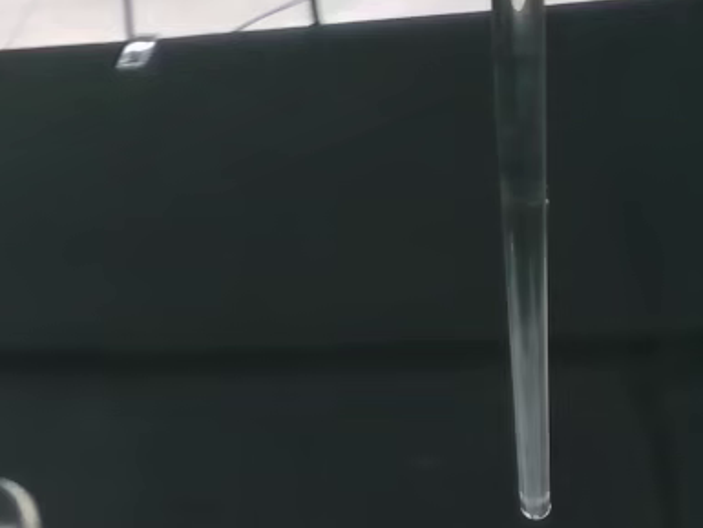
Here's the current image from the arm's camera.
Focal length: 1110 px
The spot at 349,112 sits 741 millimetres from the camera.
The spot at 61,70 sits 838 millimetres from the camera.
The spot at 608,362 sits 544 millimetres from the camera.
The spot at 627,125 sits 688 millimetres from the camera.
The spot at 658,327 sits 558 millimetres from the camera.
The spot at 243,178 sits 702 millimetres from the camera.
